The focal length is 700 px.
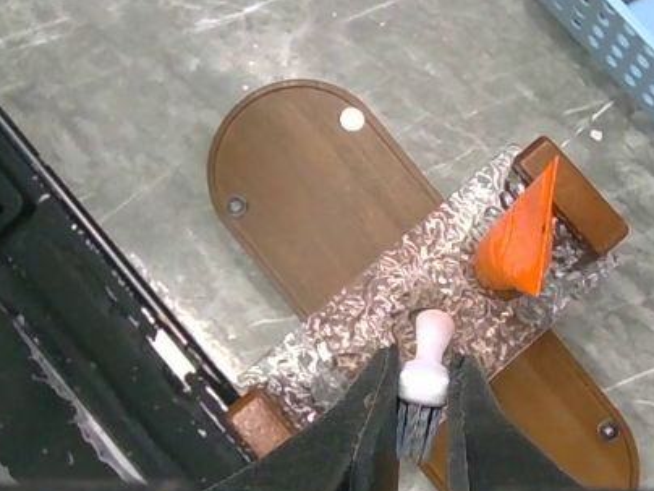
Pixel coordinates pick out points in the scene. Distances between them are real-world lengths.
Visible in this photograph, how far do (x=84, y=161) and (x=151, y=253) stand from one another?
6.9 centimetres

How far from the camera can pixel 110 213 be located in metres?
0.441

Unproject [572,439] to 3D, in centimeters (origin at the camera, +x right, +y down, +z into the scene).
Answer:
(12.9, 10.3, 35.2)

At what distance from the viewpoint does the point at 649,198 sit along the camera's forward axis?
385mm

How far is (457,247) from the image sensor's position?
31.9cm

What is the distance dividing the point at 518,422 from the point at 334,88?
20.8 centimetres

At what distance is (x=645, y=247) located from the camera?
38.2 cm

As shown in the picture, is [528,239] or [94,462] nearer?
[528,239]

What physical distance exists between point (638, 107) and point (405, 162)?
0.472ft

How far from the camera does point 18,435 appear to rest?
0.429 m

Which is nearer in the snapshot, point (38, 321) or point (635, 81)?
point (635, 81)

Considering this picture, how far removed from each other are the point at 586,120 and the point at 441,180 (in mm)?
93

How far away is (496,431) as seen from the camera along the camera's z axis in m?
0.093

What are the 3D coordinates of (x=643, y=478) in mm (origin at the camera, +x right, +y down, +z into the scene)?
(178, 132, 366)

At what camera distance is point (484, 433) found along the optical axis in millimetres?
93

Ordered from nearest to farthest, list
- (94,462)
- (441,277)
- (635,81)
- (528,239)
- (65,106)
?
(528,239), (441,277), (635,81), (94,462), (65,106)

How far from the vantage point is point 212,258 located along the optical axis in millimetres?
427

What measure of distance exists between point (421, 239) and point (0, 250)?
262 mm

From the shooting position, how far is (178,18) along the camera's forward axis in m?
0.448

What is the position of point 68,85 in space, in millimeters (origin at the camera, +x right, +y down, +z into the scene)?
(-150, -95, 455)

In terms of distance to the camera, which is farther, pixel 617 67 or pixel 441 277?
pixel 617 67

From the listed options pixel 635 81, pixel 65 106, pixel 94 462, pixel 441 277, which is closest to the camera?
pixel 441 277
